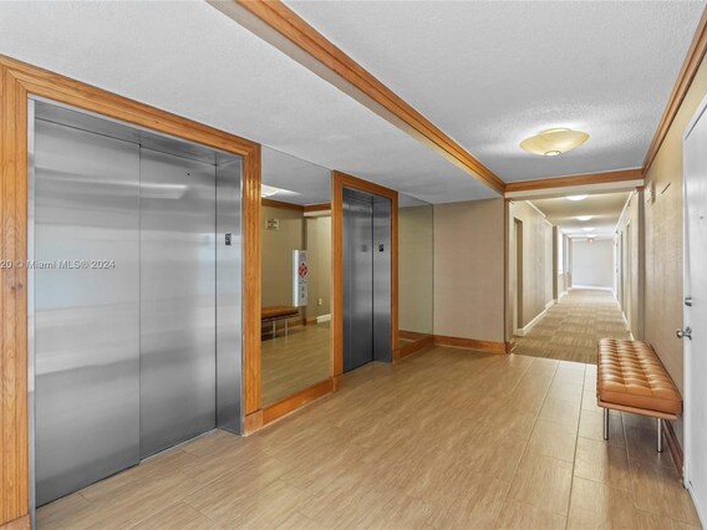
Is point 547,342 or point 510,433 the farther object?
point 547,342

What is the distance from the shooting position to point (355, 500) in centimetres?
246

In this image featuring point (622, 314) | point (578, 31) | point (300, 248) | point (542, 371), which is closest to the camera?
point (578, 31)

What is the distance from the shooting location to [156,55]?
2014 millimetres

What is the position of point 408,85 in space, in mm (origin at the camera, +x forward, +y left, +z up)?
(2744, -399, 1295)

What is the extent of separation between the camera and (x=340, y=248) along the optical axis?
4.67m

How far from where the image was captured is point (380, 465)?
288 centimetres

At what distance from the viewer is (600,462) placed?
2.93m

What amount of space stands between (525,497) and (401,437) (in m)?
1.11

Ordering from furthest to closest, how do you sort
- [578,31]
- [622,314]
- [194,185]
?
1. [622,314]
2. [194,185]
3. [578,31]

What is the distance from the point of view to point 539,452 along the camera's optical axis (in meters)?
3.08

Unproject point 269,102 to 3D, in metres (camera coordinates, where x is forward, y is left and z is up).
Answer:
(2.60, 0.57, 1.11)

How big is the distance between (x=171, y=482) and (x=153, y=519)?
406mm

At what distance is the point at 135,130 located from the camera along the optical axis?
8.83 feet

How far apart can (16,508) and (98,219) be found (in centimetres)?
175

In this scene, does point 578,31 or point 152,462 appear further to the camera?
point 152,462

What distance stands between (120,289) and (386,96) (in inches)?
95.5

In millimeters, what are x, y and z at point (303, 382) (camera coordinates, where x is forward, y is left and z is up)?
(4219, 557, -1302)

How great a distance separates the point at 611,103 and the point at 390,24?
7.05ft

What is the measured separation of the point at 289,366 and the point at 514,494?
2.57 meters

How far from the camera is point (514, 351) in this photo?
6.49 m

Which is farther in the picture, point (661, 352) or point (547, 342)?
point (547, 342)

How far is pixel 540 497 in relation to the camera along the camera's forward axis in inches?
98.3
